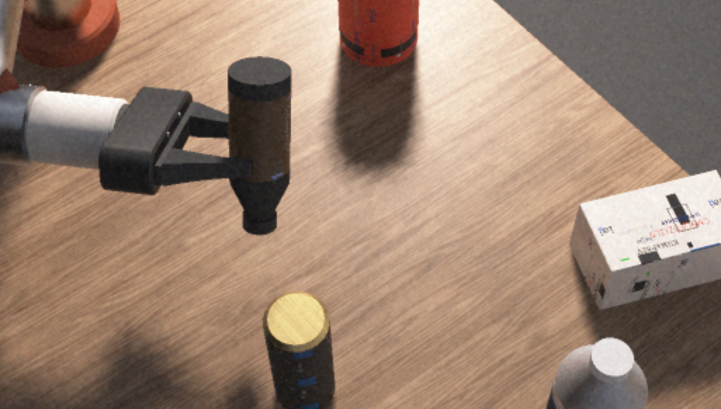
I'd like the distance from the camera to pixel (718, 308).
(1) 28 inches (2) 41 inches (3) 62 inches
2
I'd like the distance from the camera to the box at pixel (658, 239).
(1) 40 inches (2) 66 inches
1
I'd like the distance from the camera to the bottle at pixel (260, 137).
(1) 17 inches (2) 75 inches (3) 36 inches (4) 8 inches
3
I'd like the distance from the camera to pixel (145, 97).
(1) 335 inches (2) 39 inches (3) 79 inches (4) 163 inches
2
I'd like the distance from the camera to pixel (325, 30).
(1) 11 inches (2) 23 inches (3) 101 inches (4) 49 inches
4
